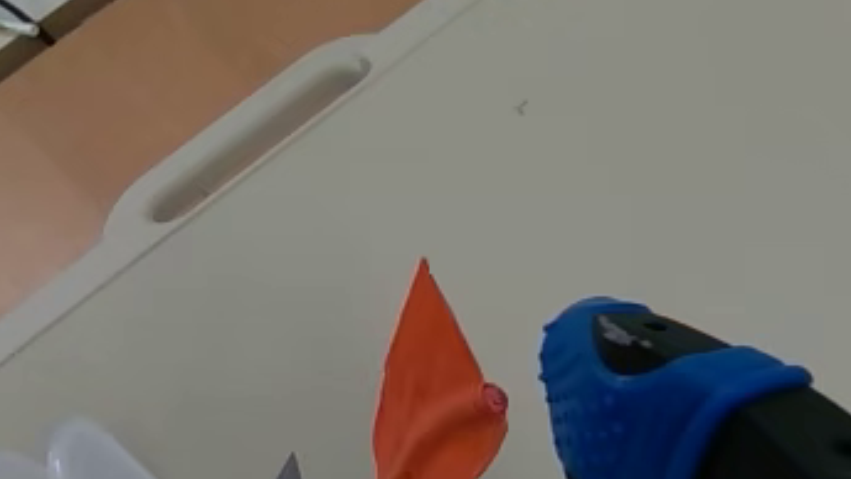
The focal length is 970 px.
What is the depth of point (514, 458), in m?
0.269
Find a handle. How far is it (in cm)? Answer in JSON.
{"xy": [334, 67], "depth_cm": 38.1}
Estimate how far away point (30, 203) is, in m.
0.711
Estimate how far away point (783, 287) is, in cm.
27.3
